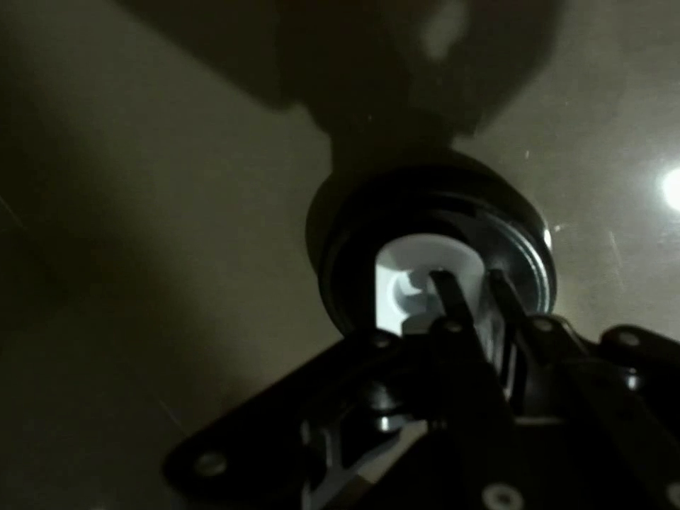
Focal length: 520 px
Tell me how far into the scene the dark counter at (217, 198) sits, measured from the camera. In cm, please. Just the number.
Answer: 23.0
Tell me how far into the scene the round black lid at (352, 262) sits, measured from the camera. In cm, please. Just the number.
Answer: 20.8
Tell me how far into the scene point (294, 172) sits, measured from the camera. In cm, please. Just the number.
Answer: 21.5
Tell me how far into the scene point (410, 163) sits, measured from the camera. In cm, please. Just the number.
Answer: 20.0
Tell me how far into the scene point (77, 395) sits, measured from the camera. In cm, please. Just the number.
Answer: 27.2
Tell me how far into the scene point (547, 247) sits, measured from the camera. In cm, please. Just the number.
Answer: 19.3
